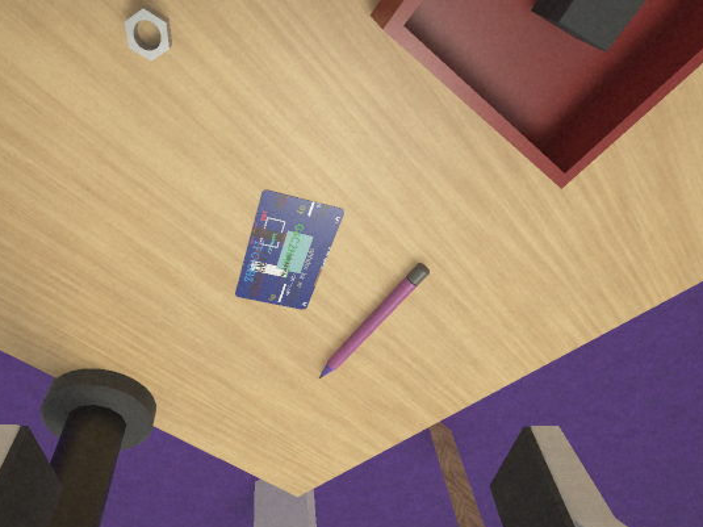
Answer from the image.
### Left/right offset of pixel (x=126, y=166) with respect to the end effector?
92 mm left

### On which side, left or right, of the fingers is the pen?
right

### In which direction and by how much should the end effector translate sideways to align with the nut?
69 mm left

